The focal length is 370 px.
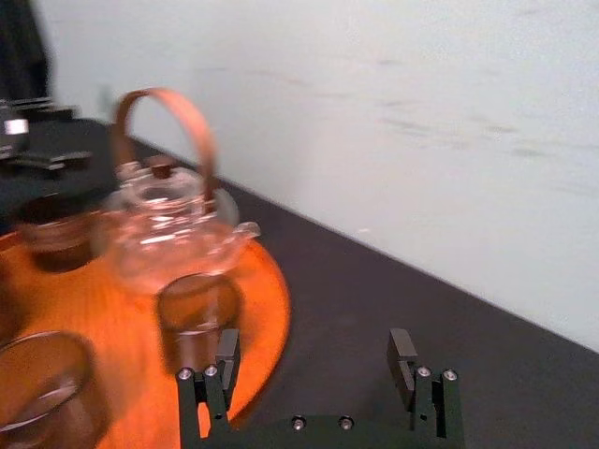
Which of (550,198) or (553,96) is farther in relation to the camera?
(550,198)

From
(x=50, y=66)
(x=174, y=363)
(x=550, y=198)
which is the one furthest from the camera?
(x=50, y=66)

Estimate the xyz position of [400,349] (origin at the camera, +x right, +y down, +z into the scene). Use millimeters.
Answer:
(44, 53, 164)

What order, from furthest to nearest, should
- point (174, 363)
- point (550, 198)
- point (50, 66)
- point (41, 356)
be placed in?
point (50, 66) > point (550, 198) > point (174, 363) > point (41, 356)

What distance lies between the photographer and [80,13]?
72.0 centimetres

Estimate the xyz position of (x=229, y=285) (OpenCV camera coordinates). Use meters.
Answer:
(-0.059, 0.046, 0.305)

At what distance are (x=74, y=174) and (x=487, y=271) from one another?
0.62 metres

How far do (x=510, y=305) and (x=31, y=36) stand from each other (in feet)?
3.50

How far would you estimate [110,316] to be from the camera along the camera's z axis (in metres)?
0.34

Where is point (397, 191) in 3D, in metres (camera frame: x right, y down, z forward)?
(0.113, -0.046, 0.437)

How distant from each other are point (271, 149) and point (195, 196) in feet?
0.70

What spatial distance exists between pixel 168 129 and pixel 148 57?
12.5 cm

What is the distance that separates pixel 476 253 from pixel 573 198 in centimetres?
10.5

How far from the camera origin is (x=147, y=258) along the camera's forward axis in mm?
337

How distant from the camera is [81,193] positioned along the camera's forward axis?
0.54 m

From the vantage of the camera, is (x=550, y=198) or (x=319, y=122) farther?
(x=319, y=122)

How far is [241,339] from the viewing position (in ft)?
1.08

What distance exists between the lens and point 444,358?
0.33m

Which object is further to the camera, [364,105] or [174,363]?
[364,105]

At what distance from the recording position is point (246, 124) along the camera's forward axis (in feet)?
1.81

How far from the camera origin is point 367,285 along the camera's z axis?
1.364 ft

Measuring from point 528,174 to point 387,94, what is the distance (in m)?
0.16

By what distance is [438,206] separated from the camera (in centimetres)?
41.2
